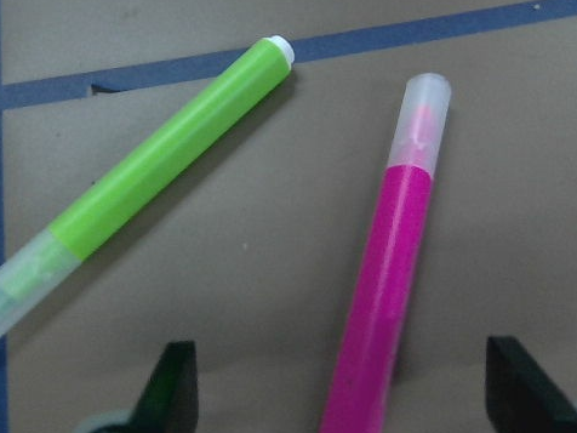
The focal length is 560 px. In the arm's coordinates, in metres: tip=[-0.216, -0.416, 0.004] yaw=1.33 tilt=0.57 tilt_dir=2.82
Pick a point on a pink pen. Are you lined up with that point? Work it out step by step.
Pink pen: pixel (352, 419)
Spot straight below the gripper: (338, 360)
Error right in the image ≈ 0.003 m
Error up in the image ≈ -0.015 m
Image right, in the arm's axes = (cos(yaw), sin(yaw)) = (cos(1.33), sin(1.33)) = (0.238, 0.971)
Image up, in the arm's axes = (-sin(yaw), cos(yaw)) = (-0.971, 0.238)
Move = error right * image right + error up * image up = 0.003 * (0.238, 0.971) + (-0.015) * (-0.971, 0.238) = (0.015, -0.001) m
Target = tip + move = (-0.216, -0.416) + (0.015, -0.001) = (-0.201, -0.417) m
Length of the move = sqrt(0.015^2 + (-0.001)^2) = 0.015 m
Lined up (within 0.02 m)? 0.015 < 0.02, so yes
